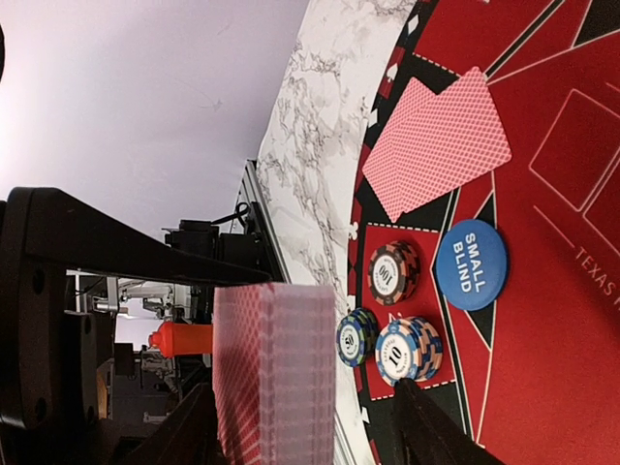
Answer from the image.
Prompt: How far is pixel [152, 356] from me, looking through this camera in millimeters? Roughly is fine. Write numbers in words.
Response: three thousand fifty-four millimetres

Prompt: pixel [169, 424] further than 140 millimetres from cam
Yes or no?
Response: no

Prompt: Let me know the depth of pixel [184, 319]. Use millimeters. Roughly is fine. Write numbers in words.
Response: one thousand three hundred one millimetres

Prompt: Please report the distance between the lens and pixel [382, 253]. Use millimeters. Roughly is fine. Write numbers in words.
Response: two hundred eighteen millimetres

